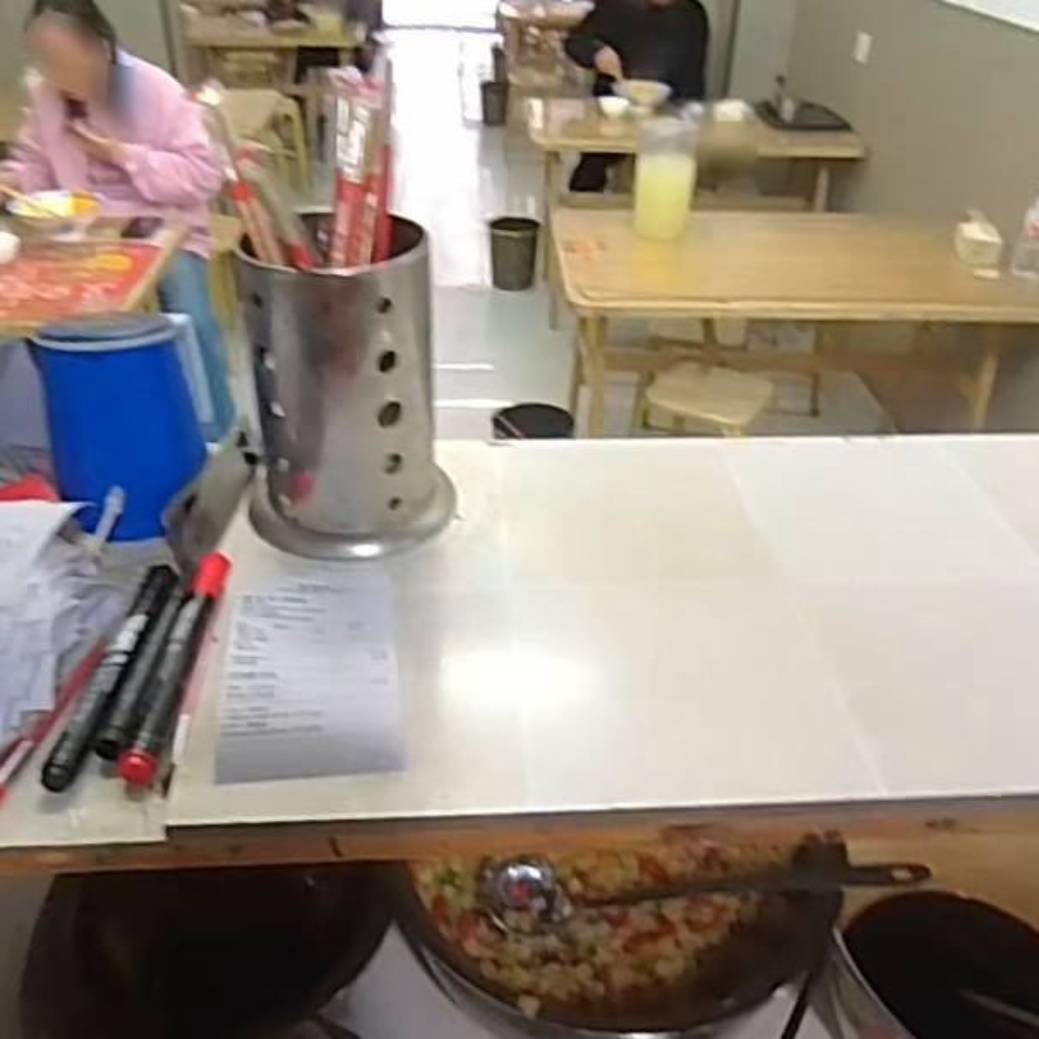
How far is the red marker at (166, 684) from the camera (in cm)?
48.6
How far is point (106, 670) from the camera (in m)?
0.48
